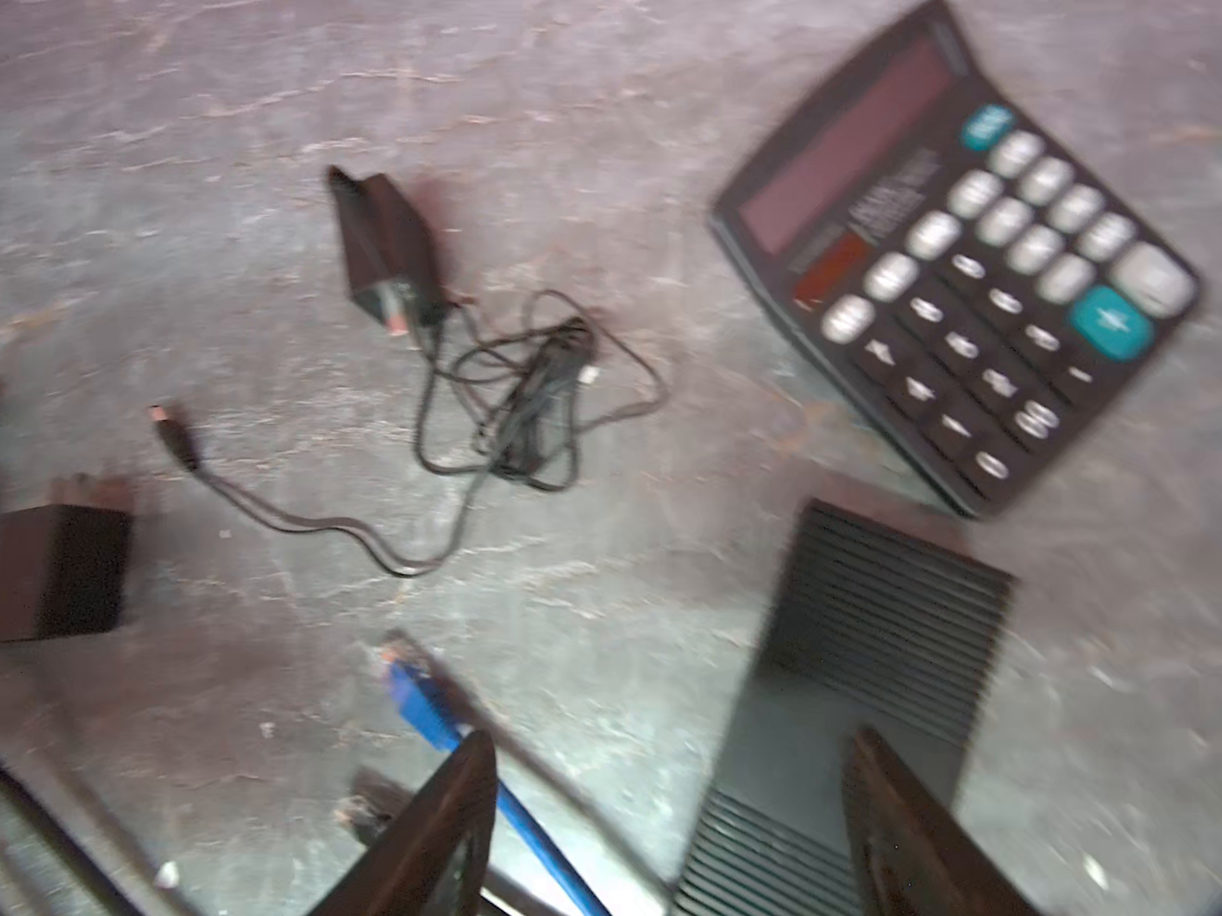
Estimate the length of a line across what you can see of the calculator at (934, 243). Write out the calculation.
Real size ≈ 14.3 cm
Endpoints: (803, 103), (1096, 416)
Size in the image = √((1096 - 803)² + (416 - 103)²) = 429 px
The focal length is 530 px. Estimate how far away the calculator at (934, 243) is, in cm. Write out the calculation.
Distance = focal length × real size / size in the image = 530 × 14.3 / 429 = 17.7 cm
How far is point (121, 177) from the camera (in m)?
0.287
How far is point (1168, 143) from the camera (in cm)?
21.2
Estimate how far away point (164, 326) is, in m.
0.260
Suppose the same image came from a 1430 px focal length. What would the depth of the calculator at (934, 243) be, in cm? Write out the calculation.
Distance = focal length × real size / size in the image = 1430 × 14.3 / 429 = 47.7 cm
